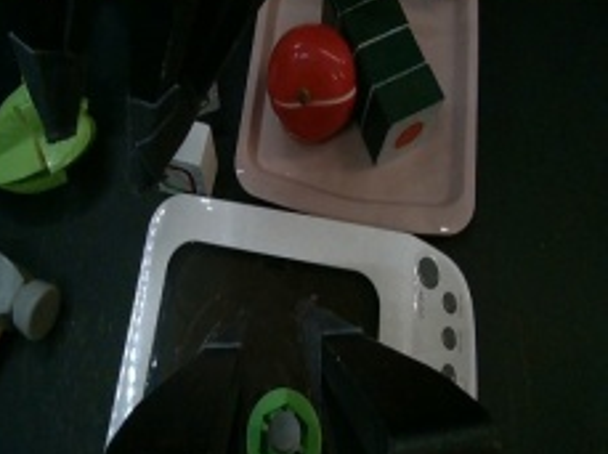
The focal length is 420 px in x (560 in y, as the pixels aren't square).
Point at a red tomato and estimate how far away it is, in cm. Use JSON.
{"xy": [314, 78], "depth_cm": 24.0}
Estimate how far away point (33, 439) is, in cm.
23.5
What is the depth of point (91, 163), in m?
0.278
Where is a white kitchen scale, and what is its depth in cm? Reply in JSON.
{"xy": [434, 317], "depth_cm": 21.8}
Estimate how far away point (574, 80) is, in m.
0.280
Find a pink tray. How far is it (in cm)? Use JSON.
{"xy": [457, 131], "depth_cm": 27.1}
